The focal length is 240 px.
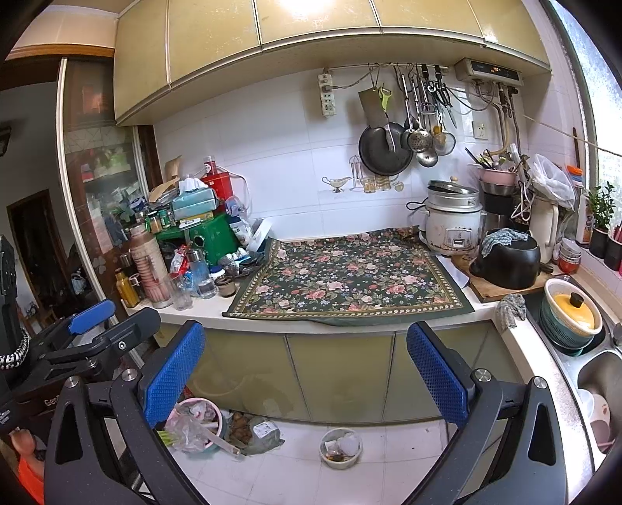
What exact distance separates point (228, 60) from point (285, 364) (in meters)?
1.07

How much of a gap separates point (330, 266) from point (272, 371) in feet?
1.47

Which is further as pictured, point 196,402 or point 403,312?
point 196,402

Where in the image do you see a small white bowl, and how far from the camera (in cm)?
(341, 447), 72.6 cm

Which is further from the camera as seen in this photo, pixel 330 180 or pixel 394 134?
pixel 330 180

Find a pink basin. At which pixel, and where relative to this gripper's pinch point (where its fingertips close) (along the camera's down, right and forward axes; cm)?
(198, 424), offset (75.8, -50.8, 72.3)

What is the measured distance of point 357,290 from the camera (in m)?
0.73

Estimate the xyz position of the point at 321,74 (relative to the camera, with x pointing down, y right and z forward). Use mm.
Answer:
(-731, 66, 747)

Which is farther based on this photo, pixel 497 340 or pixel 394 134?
pixel 394 134

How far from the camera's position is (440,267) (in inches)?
29.72

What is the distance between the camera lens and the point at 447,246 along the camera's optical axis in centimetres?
78.1

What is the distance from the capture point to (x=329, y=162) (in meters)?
0.96

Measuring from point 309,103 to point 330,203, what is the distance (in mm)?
457

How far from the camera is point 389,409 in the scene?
805mm

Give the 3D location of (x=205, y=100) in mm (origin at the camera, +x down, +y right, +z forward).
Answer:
(-755, -481, 897)

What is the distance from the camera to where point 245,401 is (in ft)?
3.14

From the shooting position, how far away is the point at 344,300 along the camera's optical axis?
2.282ft

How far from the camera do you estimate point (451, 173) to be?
868 millimetres

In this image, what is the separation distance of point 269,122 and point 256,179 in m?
0.27
